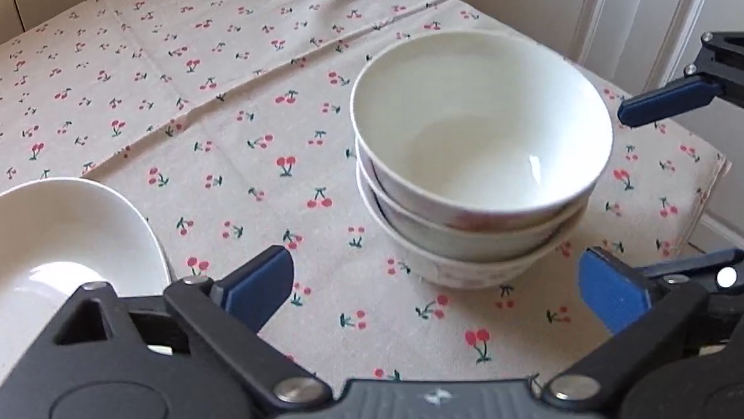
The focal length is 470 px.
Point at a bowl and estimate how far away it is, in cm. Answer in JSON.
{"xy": [479, 131], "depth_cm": 24.1}
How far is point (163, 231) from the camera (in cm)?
23.1
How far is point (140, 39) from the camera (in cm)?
36.0
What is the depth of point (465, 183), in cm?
23.1
